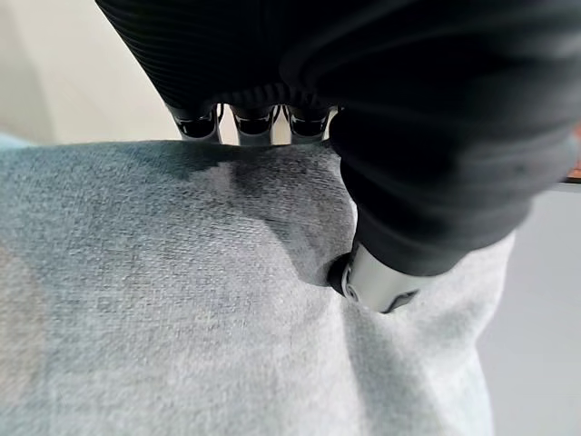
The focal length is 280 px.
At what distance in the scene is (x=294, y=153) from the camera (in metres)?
0.094

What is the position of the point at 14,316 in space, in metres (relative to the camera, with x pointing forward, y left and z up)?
(0.084, 0.084, -0.024)

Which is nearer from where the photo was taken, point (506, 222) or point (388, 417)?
point (506, 222)

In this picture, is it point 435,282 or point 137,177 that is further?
point 435,282

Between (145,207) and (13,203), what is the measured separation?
0.041 meters

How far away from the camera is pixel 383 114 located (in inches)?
2.13

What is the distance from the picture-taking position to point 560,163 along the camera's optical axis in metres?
0.052

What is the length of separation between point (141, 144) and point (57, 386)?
0.077 metres

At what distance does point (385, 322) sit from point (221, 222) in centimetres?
7.7

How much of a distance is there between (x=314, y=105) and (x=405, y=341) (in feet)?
0.321

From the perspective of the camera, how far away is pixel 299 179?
0.305ft

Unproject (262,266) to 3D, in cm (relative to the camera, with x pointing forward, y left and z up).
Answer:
(8.9, 1.1, -1.0)

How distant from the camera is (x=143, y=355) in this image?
0.289ft

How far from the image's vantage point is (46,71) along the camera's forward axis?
0.215 meters

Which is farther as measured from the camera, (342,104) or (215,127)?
(215,127)

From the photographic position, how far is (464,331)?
0.124 m

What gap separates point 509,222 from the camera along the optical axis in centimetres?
6.2

